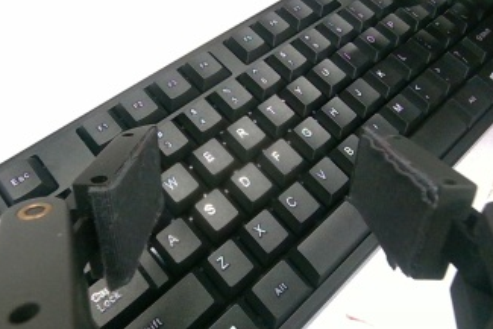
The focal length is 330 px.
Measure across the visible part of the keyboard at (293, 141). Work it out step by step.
Actual size: about 13.0 cm
Edge pixels: (229, 32), (364, 260)
Size in the image = sqrt((364 - 229)^2 + (260 - 32)^2) = 265 px
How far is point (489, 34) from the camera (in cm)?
18.8
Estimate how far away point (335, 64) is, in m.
0.172
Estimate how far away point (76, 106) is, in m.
0.169
